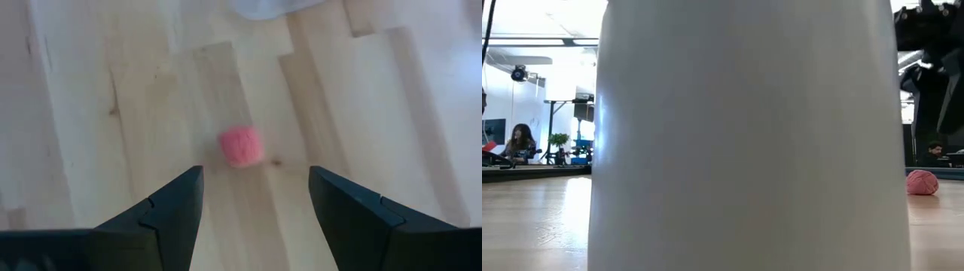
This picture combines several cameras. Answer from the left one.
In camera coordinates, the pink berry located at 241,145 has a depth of 157 millimetres.
